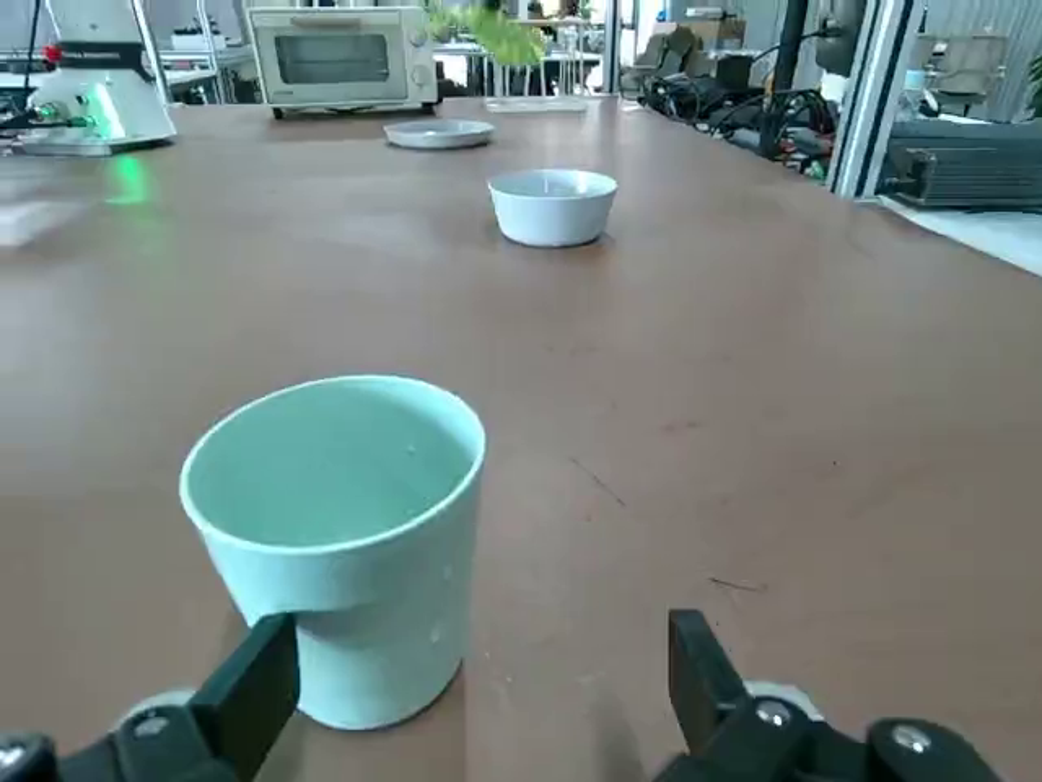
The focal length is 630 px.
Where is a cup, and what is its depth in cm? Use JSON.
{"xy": [331, 492], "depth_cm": 20.0}
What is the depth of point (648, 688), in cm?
19.4
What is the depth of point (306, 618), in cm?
13.9
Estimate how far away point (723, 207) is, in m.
0.69
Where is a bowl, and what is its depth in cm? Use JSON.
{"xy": [547, 207], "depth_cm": 53.6}
